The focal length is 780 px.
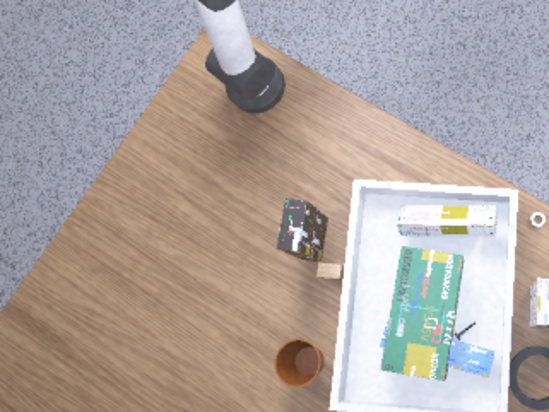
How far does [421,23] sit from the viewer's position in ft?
7.493

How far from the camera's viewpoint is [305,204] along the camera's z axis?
132.6cm

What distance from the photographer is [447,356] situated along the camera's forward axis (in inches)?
51.65

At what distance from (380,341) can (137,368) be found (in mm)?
451

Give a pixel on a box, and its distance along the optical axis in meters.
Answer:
(301, 229), 1.320 meters

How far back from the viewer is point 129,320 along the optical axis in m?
1.567

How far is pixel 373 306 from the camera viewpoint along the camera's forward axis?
1.449 m

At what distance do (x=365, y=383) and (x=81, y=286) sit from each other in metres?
0.574

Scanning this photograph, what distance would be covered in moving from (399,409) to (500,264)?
314mm

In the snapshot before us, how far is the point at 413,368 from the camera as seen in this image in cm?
132.4

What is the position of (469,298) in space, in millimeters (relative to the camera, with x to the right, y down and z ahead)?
(354, 172, 1406)

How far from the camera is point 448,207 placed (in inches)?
54.61

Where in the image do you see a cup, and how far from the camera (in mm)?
[298,363], 1467 mm

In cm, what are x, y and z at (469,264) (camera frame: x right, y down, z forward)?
(35.8, 11.1, 141.6)

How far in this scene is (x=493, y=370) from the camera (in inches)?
54.12

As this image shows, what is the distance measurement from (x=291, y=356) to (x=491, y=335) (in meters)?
0.361
